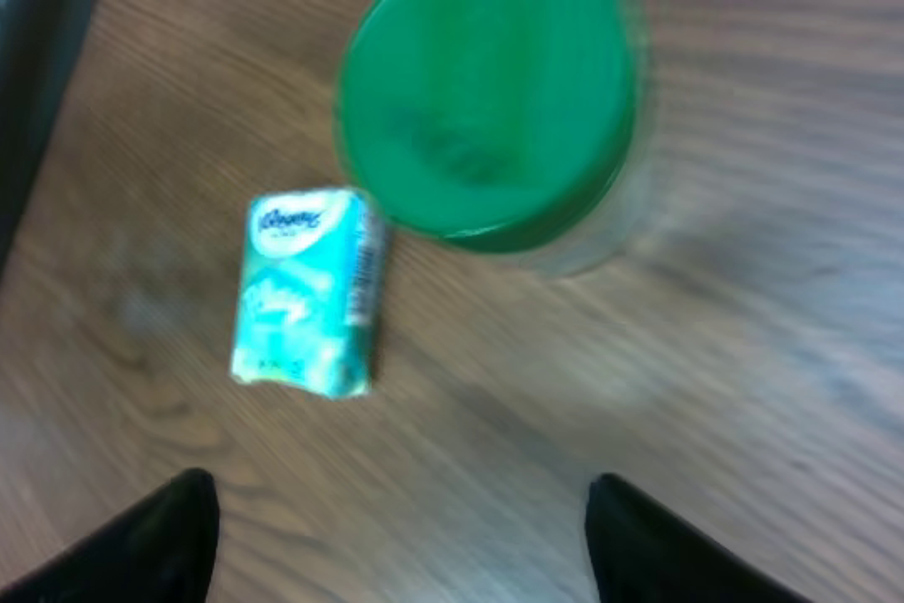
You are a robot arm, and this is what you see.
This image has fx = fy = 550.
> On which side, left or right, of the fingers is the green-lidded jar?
Right
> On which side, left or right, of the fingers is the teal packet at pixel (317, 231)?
Left
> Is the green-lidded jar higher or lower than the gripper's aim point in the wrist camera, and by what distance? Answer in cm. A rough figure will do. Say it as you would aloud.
Six centimetres up
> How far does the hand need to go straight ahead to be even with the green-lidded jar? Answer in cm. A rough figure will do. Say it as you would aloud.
Four centimetres
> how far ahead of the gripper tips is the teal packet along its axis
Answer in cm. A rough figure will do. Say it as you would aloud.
Eleven centimetres
